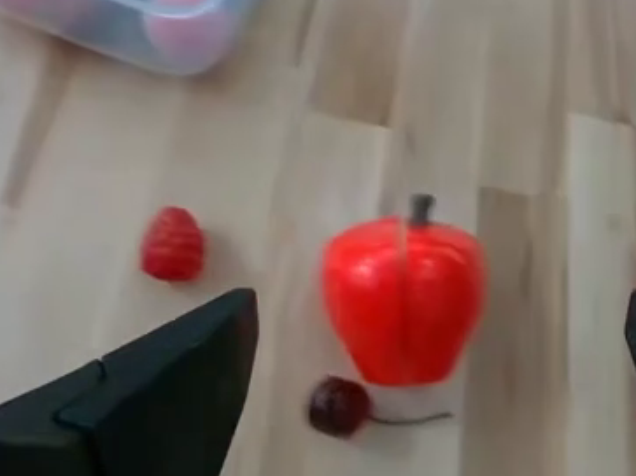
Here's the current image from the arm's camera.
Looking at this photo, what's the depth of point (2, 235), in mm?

221 mm

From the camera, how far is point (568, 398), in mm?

218 mm

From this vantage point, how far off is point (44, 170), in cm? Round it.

23 cm

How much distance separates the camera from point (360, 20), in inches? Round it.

11 in

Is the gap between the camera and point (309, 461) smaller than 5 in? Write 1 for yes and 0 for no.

0

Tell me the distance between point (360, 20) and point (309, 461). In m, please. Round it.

0.20 m

